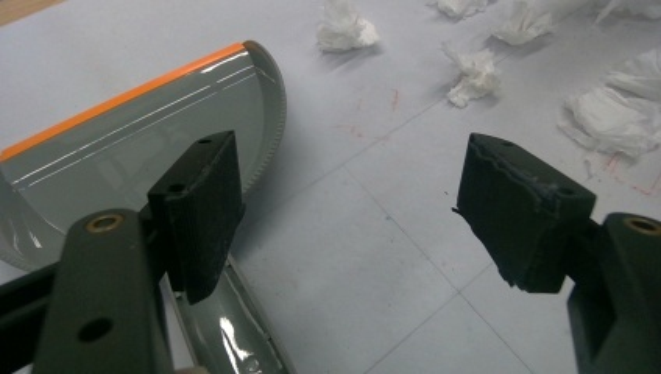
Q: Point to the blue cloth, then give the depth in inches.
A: blue cloth not found
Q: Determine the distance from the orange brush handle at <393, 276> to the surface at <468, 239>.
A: not in view
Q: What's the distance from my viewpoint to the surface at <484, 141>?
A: 4.0 inches
